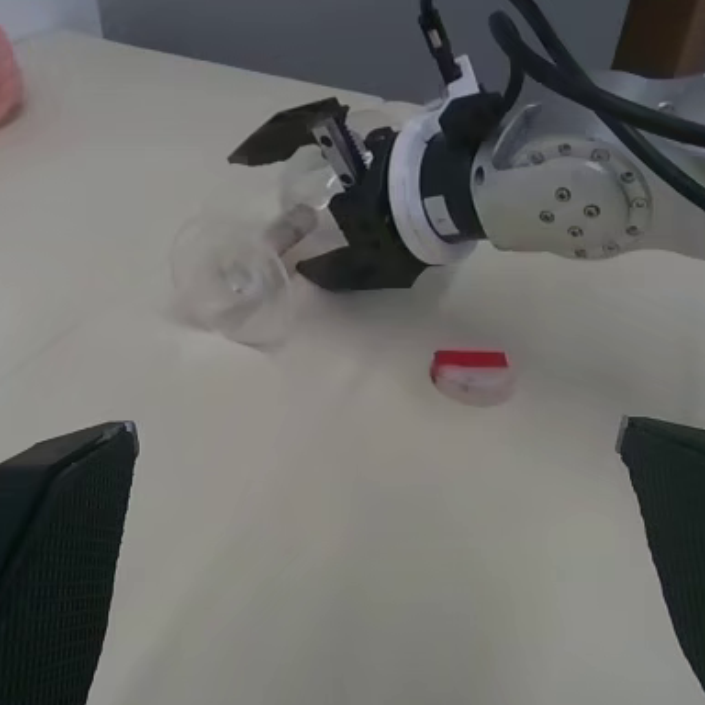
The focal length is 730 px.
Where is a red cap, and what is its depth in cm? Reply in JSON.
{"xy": [472, 371], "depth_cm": 32.7}
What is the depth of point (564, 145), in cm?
25.4
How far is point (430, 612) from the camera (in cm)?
25.3
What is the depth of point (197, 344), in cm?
36.5
